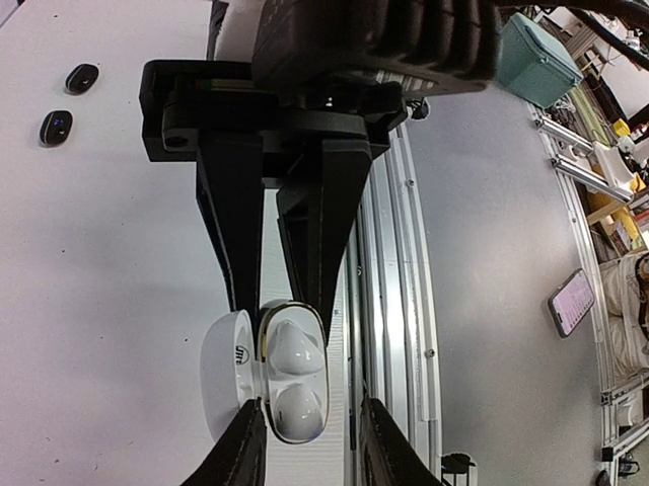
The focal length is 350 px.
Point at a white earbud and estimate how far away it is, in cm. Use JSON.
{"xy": [294, 354], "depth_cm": 10.2}
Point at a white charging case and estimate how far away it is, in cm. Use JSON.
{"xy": [287, 374], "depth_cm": 10.2}
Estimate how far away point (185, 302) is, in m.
0.355
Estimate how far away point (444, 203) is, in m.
0.508
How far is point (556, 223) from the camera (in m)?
0.592
